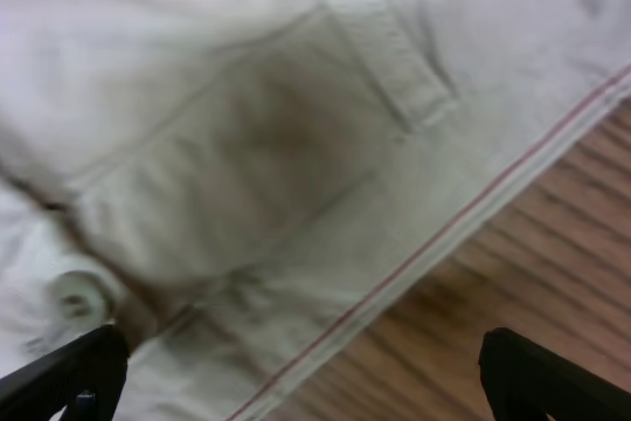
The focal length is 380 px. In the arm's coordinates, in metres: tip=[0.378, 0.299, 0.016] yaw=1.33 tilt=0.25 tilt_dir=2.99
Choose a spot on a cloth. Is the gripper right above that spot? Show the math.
Cloth: at (268, 146)
Spot straight below the gripper: (304, 308)
Error right in the picture ≈ -0.011 m
Error up in the picture ≈ 0.050 m
Picture right, in the arm's axes = (cos(yaw), sin(yaw)) = (cos(1.33), sin(1.33)) = (0.238, 0.971)
Picture up, in the arm's axes = (-sin(yaw), cos(yaw)) = (-0.971, 0.238)
Move = error right · picture right + error up · picture up = -0.011 · (0.238, 0.971) + 0.050 · (-0.971, 0.238) = (-0.051, 0.001) m
Target = tip + move = (0.378, 0.299) + (-0.051, 0.001) = (0.327, 0.300) m
Length of the move = √((-0.051)² + 0.001²) = 0.051 m
Lined up (within 0.02 m)? 0.051 ≥ 0.02, so no
